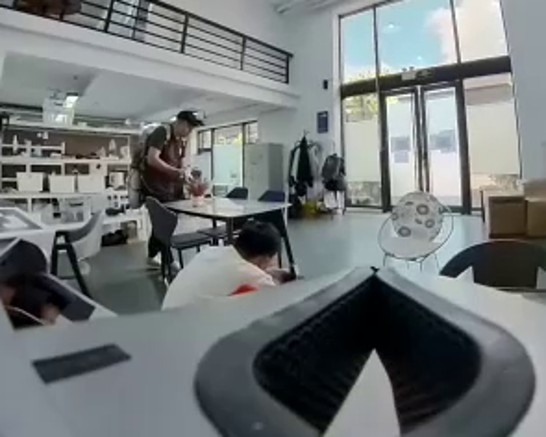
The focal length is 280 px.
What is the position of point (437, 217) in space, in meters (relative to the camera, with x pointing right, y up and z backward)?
(1.074, -0.045, -1.686)

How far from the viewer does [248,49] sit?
478.7 cm

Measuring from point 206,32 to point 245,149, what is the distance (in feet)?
8.719

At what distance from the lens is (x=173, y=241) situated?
2.516m

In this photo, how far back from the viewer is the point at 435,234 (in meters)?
1.678

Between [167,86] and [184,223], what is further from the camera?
[167,86]

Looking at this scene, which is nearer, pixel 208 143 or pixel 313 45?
pixel 313 45

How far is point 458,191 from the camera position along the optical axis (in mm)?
3872

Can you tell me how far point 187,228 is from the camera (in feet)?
9.807

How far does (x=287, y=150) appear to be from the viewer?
19.342 feet

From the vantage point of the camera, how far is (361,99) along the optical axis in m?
4.752

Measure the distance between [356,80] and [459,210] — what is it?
308.7 centimetres

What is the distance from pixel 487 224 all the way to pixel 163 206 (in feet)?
11.363

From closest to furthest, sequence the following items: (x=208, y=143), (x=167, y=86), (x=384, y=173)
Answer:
1. (x=167, y=86)
2. (x=384, y=173)
3. (x=208, y=143)

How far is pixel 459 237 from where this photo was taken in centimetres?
285.0

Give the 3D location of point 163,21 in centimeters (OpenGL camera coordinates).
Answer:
(-194.9, 286.9, -385.3)

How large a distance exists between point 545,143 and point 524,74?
1082 mm

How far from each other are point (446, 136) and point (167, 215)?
13.420 feet

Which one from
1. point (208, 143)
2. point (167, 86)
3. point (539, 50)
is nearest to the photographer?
point (539, 50)

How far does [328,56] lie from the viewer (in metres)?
4.753

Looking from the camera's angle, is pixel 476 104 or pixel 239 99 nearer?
pixel 476 104

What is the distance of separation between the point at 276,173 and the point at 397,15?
154.85 inches

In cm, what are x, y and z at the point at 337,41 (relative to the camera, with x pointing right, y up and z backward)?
(108.6, 341.8, -467.3)
